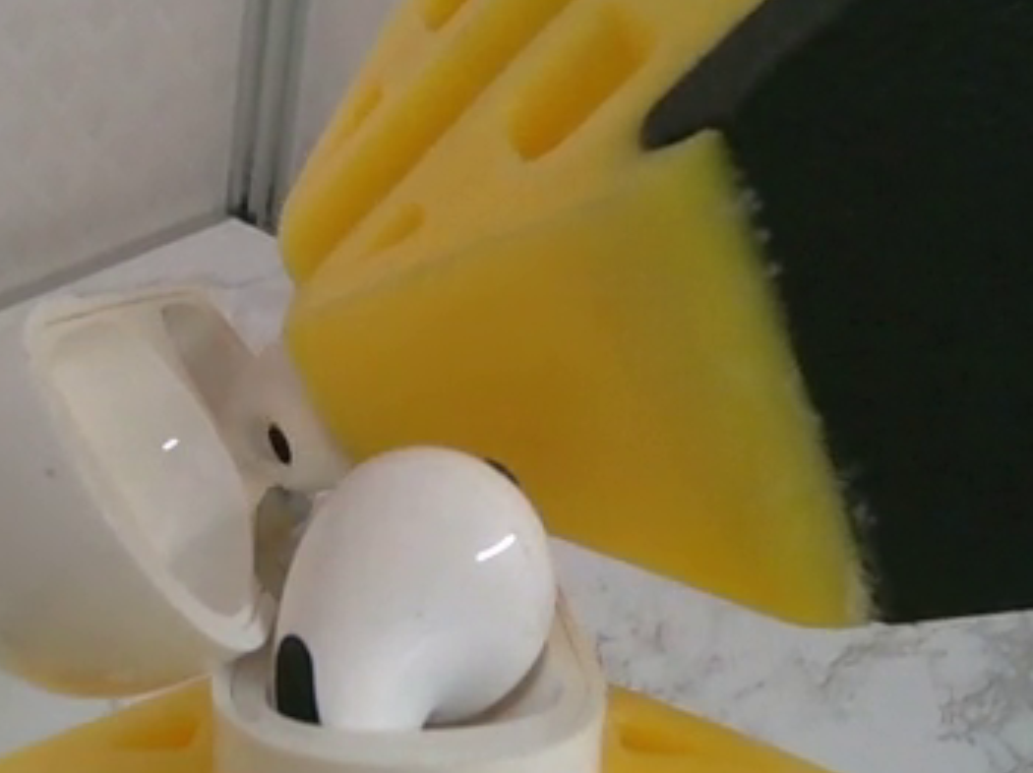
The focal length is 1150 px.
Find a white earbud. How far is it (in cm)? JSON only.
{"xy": [417, 612], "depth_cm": 5.8}
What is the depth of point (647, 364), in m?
0.061
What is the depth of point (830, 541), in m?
0.064
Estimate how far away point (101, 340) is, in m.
0.064
